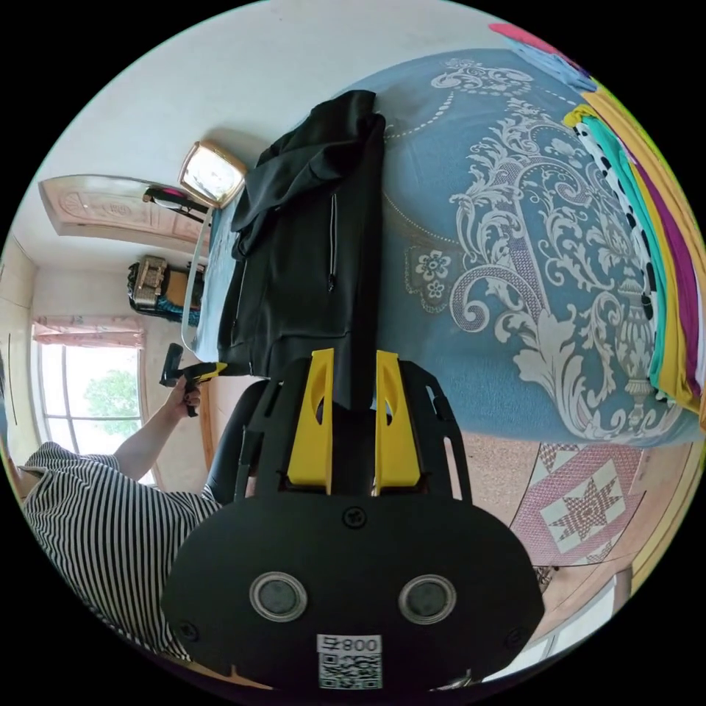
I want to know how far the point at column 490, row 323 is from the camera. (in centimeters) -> 18.6 cm
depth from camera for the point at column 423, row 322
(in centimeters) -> 23.3 cm
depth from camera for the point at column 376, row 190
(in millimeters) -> 278 mm
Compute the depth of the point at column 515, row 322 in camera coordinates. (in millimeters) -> 168 mm
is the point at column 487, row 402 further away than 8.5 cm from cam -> yes
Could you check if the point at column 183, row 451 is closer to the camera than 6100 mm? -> yes
